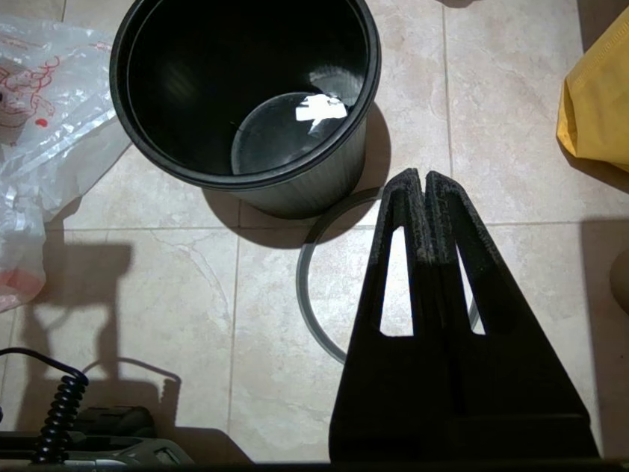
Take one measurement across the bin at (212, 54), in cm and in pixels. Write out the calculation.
Physical span ≈ 26.1 cm
Edges: (122, 19), (368, 114)
Span in the image = √((368 − 122)² + (114 − 19)²) = 264 px
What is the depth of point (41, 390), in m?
0.629
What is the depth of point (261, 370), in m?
0.632
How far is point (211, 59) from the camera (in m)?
0.579
